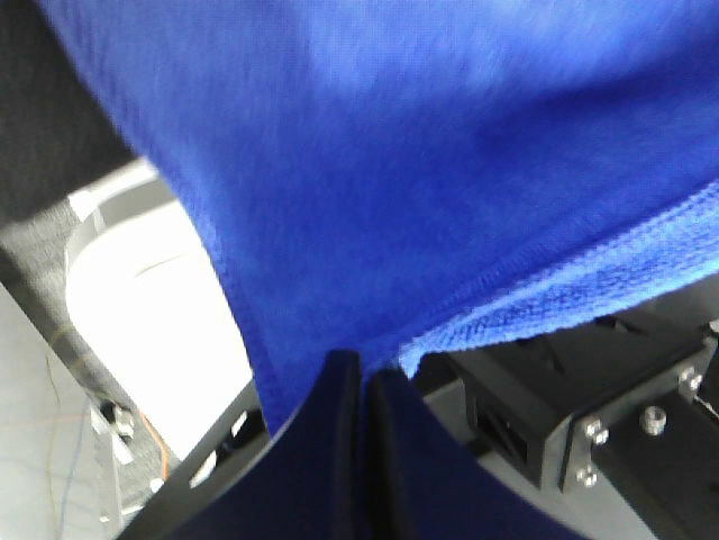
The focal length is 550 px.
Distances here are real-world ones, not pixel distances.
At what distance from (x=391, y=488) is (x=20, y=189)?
0.328ft

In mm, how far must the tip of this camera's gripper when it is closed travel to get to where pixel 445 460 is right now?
46

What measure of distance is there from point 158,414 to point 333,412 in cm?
41.6

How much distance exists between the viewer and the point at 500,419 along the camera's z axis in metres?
0.263

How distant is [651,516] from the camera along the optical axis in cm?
21.8

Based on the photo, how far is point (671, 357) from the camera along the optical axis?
0.227m

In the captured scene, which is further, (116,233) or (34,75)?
(116,233)

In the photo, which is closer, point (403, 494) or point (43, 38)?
point (403, 494)

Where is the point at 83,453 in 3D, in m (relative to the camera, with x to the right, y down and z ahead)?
(-0.512, 0.390, 1.048)

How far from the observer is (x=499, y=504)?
66 mm

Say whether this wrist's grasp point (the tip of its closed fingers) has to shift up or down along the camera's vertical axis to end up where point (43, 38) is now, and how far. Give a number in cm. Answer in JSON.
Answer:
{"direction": "up", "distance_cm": 7.0}

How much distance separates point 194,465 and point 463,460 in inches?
9.41

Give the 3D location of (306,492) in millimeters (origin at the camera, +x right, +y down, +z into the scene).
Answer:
(-6, 30, 68)

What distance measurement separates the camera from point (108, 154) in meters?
0.121

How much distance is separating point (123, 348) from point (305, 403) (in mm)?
352

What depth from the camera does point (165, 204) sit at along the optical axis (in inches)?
14.32

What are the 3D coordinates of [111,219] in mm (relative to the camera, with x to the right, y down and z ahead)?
(-160, -17, 365)

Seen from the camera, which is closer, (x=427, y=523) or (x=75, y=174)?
(x=427, y=523)

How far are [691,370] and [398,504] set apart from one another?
21.2 centimetres

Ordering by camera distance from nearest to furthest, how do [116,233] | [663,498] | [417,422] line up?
1. [417,422]
2. [663,498]
3. [116,233]

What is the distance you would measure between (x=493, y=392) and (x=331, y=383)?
0.564ft

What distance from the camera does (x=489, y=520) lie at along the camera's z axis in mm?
62

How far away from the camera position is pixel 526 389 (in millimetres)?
241

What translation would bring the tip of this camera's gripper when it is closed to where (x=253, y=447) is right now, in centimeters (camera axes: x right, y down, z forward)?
(-5.2, 7.0, 16.0)

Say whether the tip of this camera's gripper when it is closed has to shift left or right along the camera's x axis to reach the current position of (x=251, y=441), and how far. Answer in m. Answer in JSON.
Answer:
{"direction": "left", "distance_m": 0.055}

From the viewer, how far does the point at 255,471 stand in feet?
0.240

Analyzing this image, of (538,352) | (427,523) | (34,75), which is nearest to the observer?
(427,523)
